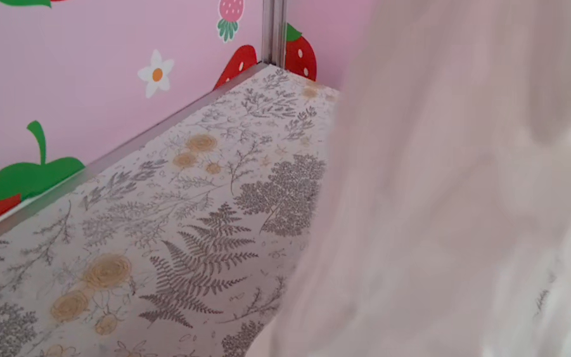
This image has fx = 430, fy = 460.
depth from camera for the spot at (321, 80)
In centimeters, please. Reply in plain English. Looks like 87.1 centimetres.
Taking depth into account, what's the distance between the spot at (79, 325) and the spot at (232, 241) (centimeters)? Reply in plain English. It comes to 15.0 centimetres.
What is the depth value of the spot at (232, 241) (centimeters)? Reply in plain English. Depth: 51.0 centimetres.
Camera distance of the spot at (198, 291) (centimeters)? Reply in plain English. 46.3 centimetres from the camera.
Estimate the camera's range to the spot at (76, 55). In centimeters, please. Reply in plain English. Estimated at 55.5 centimetres.
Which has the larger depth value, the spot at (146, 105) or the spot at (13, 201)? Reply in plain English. The spot at (146, 105), by depth.
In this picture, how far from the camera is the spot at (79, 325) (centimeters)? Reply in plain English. About 43.7 centimetres from the camera.
